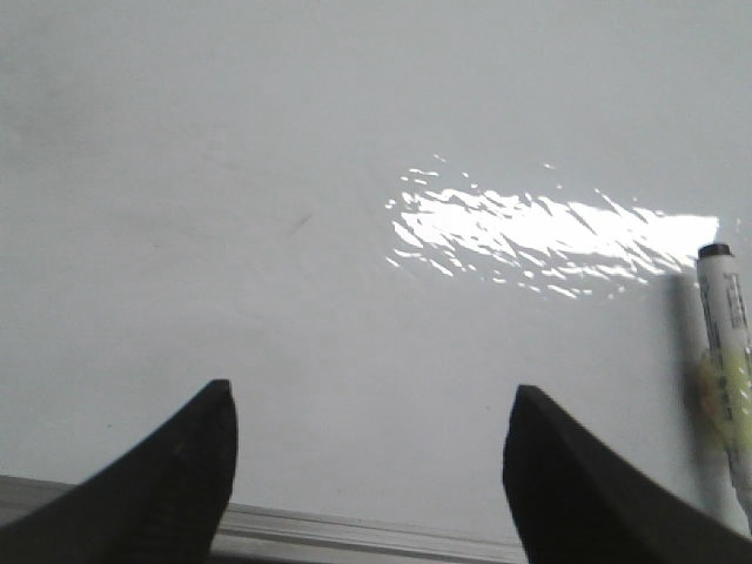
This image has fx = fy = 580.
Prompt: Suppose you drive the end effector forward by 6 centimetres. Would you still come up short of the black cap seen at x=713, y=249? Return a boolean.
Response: True

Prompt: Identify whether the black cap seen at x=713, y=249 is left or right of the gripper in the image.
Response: right

